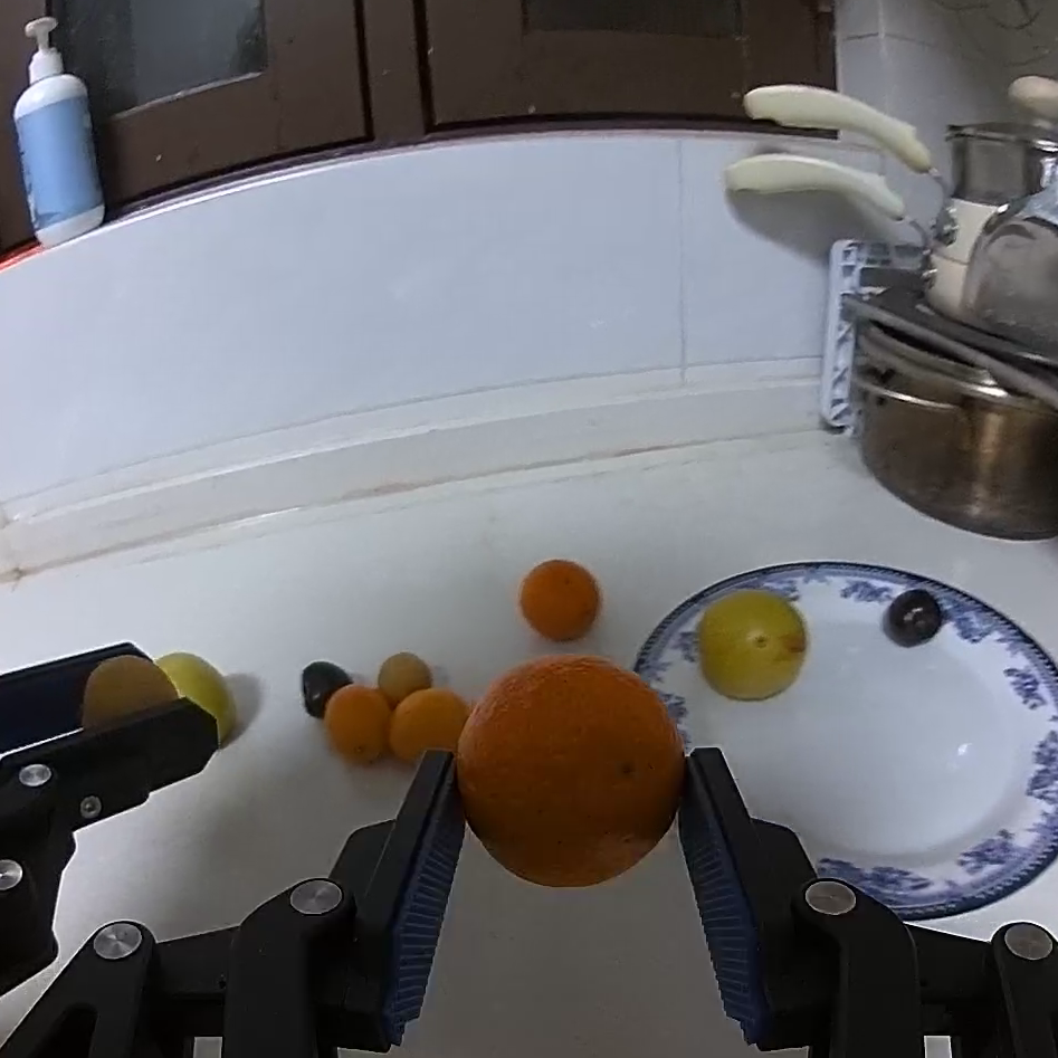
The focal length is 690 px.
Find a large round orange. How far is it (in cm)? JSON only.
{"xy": [570, 759], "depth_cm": 9.8}
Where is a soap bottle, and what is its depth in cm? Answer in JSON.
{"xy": [60, 159], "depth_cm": 31.2}
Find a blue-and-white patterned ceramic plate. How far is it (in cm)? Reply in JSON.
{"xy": [930, 773], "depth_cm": 25.5}
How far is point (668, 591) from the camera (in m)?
0.378
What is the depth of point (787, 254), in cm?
47.7
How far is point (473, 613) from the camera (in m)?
0.370
